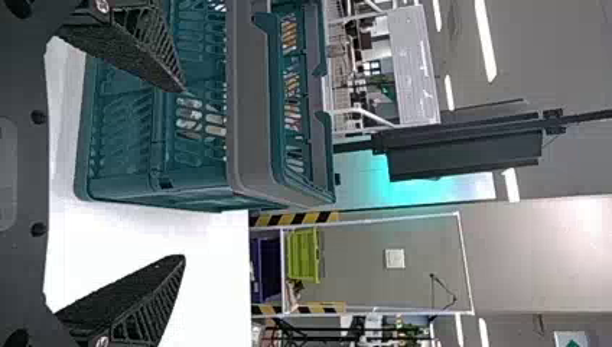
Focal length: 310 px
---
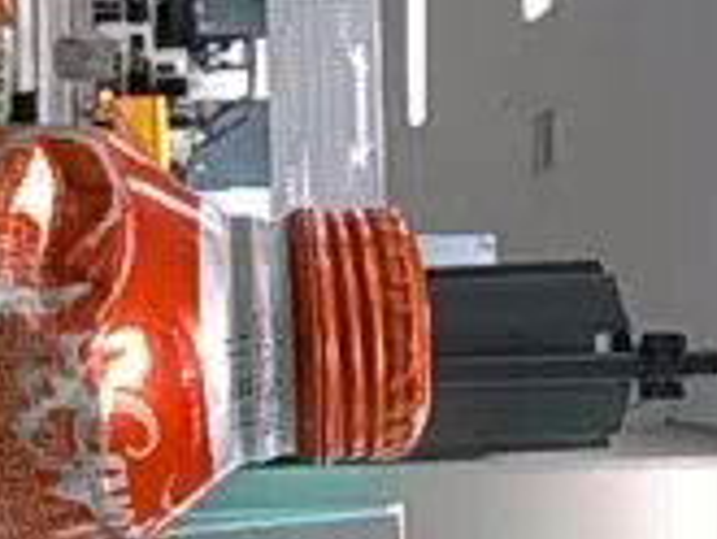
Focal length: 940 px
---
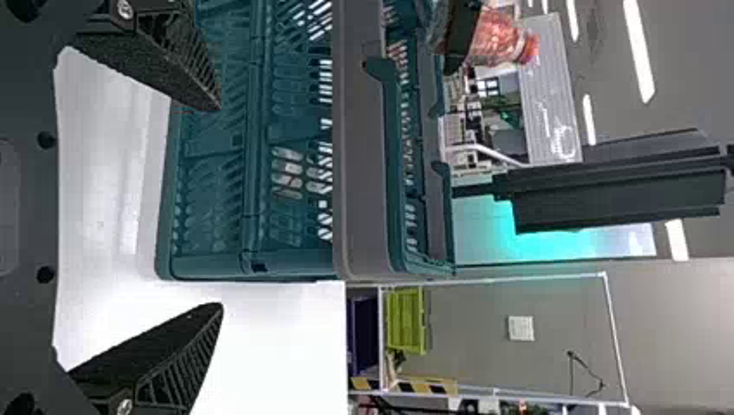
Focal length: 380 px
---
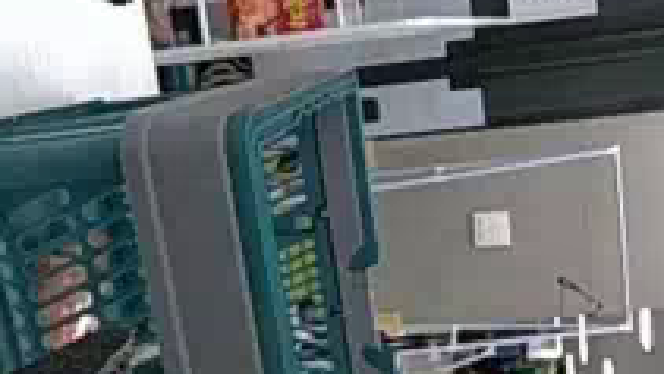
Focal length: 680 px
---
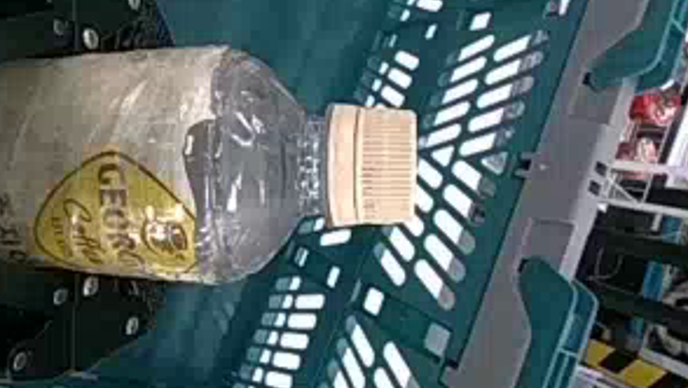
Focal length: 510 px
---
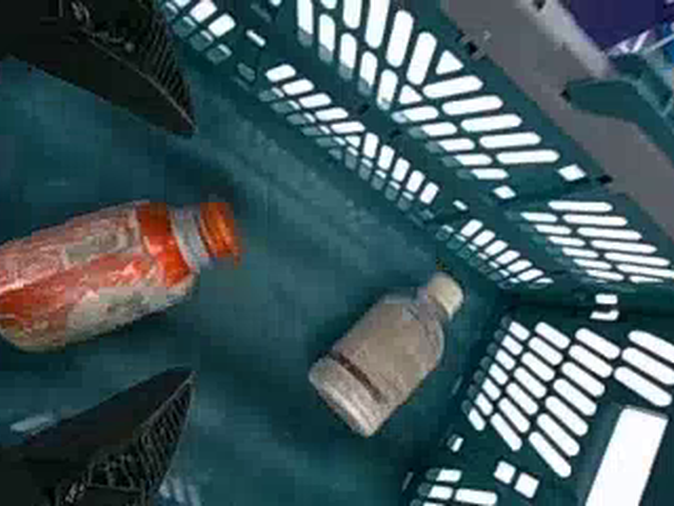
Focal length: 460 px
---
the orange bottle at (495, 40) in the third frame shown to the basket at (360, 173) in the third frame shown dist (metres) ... 0.28
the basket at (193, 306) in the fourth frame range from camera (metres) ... 0.32
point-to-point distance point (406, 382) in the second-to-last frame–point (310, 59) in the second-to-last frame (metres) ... 0.24
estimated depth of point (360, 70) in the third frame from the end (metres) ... 1.55
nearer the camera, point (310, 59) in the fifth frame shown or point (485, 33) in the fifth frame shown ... point (485, 33) in the fifth frame shown
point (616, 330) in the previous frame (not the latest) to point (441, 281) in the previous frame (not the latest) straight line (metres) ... 1.98
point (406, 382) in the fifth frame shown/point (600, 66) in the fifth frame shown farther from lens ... point (406, 382) in the fifth frame shown
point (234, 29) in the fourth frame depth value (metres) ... 1.53
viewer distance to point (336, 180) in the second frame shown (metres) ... 1.63
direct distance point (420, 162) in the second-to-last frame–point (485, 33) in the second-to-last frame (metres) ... 0.08
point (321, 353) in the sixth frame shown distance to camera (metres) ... 0.37
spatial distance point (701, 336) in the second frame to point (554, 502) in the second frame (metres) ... 1.00
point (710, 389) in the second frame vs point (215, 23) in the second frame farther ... point (215, 23) in the second frame
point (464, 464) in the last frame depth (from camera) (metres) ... 0.35
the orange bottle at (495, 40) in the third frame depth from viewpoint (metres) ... 0.45
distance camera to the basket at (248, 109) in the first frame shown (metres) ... 0.31
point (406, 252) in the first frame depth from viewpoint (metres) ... 2.14
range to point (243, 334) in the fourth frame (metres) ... 0.32
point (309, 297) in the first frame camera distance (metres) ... 2.25
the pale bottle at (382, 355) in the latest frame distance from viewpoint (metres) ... 0.32
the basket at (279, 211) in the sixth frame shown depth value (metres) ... 0.37
